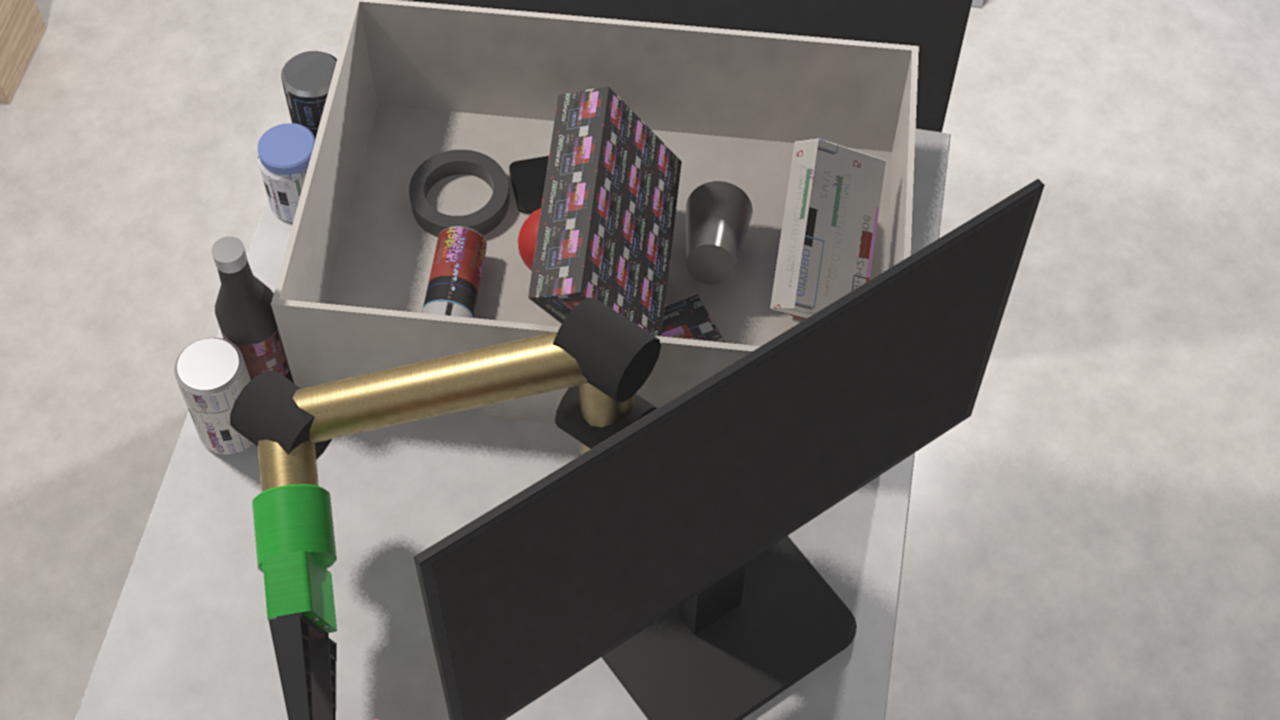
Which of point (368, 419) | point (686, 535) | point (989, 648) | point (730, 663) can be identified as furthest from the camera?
point (989, 648)

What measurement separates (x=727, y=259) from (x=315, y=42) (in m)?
1.657

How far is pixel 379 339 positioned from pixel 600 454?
52.7 cm

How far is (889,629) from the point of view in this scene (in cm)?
170.2

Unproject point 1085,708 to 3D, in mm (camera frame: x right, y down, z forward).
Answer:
(644, 504, 2585)

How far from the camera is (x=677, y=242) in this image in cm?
194.2

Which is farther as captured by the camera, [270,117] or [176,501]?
[270,117]

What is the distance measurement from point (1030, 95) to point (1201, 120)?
0.996 feet

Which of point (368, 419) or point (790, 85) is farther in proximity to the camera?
point (790, 85)

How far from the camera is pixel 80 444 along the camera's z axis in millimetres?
2809

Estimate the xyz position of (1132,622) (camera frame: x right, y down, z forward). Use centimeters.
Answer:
(73.2, 39.0, 265.9)

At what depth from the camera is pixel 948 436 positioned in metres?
2.829

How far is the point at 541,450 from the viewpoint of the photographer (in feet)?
5.919

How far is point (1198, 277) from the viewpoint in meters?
2.999

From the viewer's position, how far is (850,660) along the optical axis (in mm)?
1684

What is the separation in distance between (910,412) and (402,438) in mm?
535

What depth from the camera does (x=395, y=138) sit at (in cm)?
201.8
